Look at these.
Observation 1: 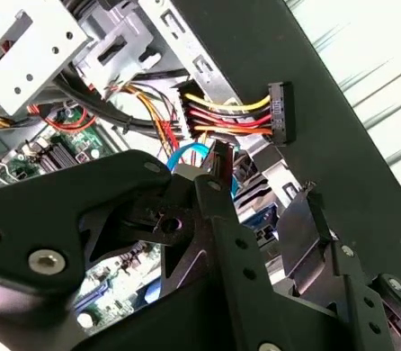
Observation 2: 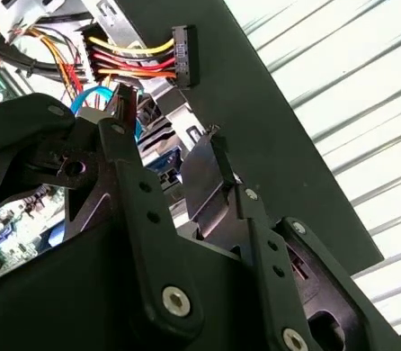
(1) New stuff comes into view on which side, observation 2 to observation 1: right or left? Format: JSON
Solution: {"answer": "left"}
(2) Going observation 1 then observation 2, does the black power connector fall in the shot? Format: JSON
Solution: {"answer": "no"}
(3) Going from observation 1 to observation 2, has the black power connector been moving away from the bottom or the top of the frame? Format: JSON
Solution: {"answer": "the bottom"}
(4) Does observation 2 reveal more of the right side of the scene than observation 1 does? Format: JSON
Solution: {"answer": "yes"}
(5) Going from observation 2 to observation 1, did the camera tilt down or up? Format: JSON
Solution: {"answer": "up"}
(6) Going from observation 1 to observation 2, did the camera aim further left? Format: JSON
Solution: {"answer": "no"}
